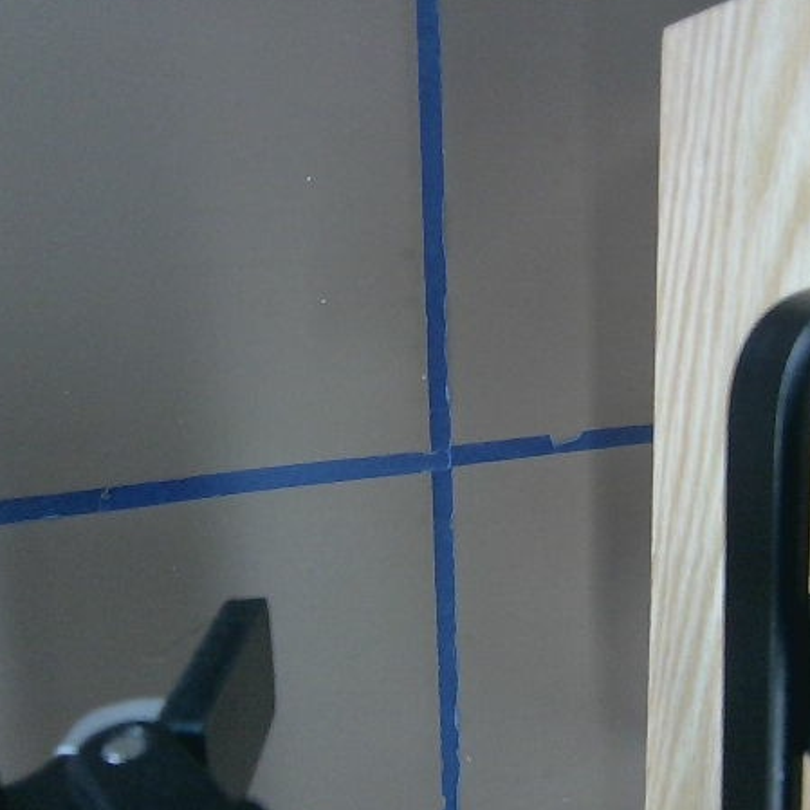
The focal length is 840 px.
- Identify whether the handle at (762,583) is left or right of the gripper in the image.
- Pretty sure it's right.
